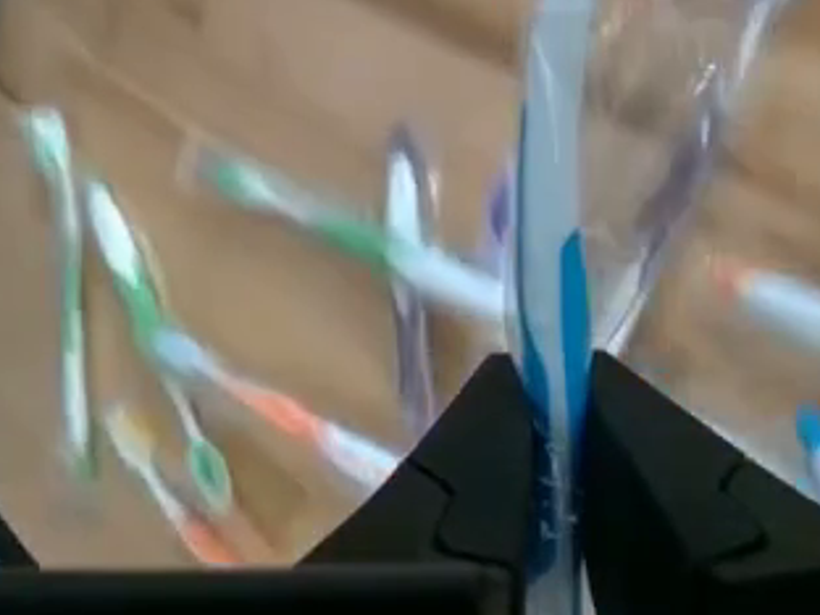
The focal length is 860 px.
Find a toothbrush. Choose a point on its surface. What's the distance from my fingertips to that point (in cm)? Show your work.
Where the fingertips would meet: at (560, 381), depth ≈ 10.9 cm
Toothbrush: at (43, 122), depth ≈ 44.0 cm
Forward = object depth - fingertip depth = 44.0 - 10.9 = 33.1 cm
Right of the fingertips ≈ -23.6 cm
Down from the fingertips ≈ -7.7 cm
Distance = √(forward² + right² + down²) = √(33.1² + (-23.6)² + (-7.7)²) = 41.4 cm
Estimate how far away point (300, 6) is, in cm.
37.0
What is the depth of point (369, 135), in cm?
34.2
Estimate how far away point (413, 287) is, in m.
0.31
